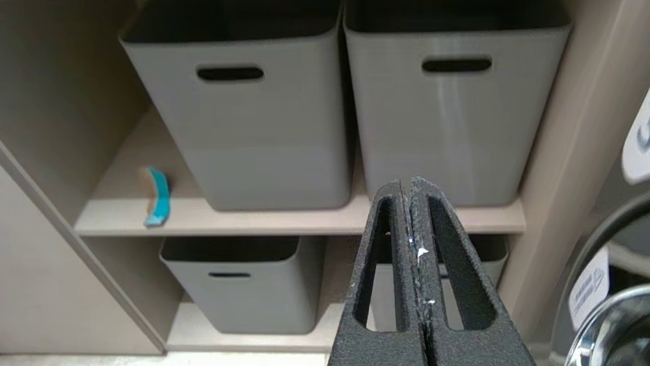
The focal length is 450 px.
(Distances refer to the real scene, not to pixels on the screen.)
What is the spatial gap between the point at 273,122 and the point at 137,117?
0.485 m

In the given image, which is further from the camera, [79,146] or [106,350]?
[106,350]

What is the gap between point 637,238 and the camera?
1.225ft

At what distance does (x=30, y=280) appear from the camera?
85.0 centimetres

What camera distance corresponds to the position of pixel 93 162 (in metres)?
0.817

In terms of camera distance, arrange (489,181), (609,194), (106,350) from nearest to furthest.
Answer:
(609,194), (489,181), (106,350)

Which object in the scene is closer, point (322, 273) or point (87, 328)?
point (87, 328)

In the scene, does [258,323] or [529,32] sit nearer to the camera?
[529,32]

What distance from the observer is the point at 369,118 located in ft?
1.900

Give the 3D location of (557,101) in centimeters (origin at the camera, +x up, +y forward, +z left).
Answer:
(10.0, 52.4, -28.1)

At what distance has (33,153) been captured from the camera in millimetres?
691

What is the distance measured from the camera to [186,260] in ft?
2.963

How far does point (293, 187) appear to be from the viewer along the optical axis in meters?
0.685

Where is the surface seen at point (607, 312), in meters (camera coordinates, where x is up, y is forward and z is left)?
(-0.120, 0.386, -0.262)

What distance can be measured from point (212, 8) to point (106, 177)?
35.1cm

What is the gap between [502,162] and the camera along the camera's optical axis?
1.994 ft

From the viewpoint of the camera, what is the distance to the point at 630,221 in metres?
0.381

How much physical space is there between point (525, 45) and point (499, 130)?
0.121 m

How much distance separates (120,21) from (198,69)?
465mm

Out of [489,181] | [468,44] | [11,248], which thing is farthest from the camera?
[11,248]

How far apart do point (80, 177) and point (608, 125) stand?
780 mm

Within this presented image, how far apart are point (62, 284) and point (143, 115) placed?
359 millimetres

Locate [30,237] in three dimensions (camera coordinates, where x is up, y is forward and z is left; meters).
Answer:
(-0.089, 0.758, 0.465)
